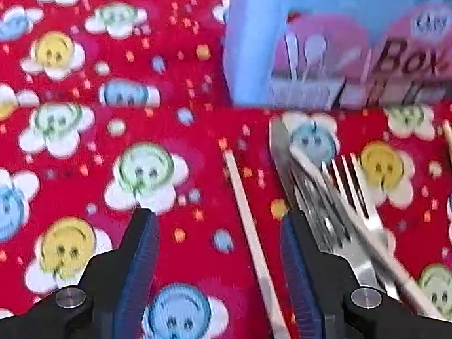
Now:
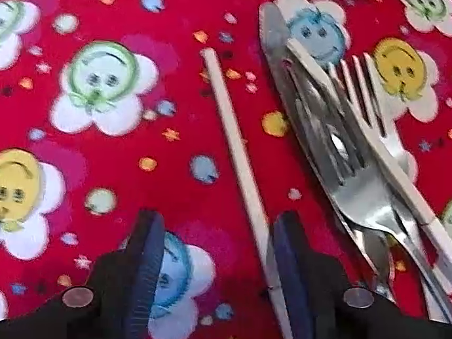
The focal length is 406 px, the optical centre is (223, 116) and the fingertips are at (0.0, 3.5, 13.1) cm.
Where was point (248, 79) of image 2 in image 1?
[259, 175]
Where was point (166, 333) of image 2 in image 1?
out of view
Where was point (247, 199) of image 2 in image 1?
[256, 264]
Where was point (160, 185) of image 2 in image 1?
[188, 252]
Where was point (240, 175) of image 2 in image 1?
[251, 246]
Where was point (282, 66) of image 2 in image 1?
[285, 166]
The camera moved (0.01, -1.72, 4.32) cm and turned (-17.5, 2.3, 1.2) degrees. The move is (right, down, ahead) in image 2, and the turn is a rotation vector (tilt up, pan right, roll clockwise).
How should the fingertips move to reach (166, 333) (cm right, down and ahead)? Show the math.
Same point in image 1: out of view, so can't triangulate
Depth by eye ≈ 11.6 cm
Right of the camera ≈ -1.8 cm
Down from the camera ≈ 7.0 cm
Offset = (right, down, depth) − fingertips = (-1.8, 7.0, 11.6) − (0.0, 3.5, 13.1) = (-1.8, 3.5, -1.5) cm
Is that point where the fingertips would close? no
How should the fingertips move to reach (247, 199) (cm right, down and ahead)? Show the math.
Same point in image 1: (256, 264)
Lens distortion: too large to triangulate
Depth by eye ≈ 13.3 cm
Right of the camera = (x − centre x) × depth ÷ focal length = (247 − 223) × 13.3 ÷ 406 = 0.8 cm
Down from the camera = (y − centre y) × depth ÷ focal length = (199 − 116) × 13.3 ÷ 406 = 2.7 cm
Offset = (right, down, depth) − fingertips = (0.8, 2.7, 13.3) − (0.0, 3.5, 13.1) = (0.8, -0.8, 0.2) cm
Is that point where the fingertips would close? yes
